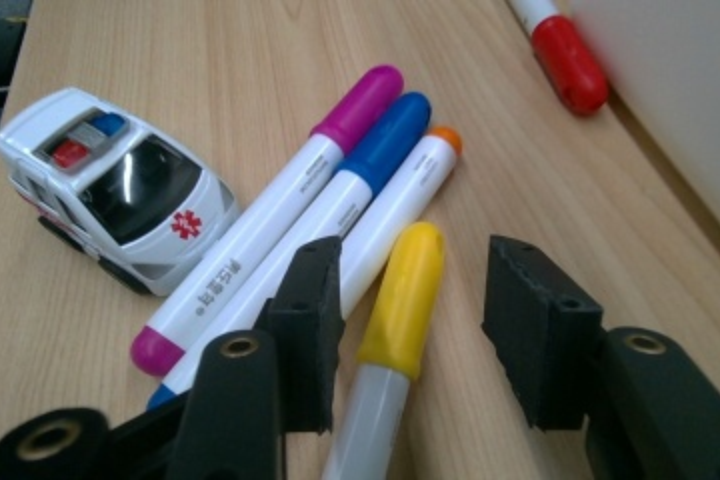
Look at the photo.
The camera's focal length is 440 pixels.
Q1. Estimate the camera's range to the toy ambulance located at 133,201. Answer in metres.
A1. about 0.118 metres

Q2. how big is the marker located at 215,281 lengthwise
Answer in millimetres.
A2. about 131 millimetres

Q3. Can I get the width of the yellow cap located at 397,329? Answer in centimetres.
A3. about 1.5 centimetres

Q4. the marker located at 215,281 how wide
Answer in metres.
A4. about 0.013 metres

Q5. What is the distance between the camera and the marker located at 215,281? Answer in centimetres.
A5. about 12.2 centimetres

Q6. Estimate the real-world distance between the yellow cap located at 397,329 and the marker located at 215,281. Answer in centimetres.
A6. about 5.3 centimetres

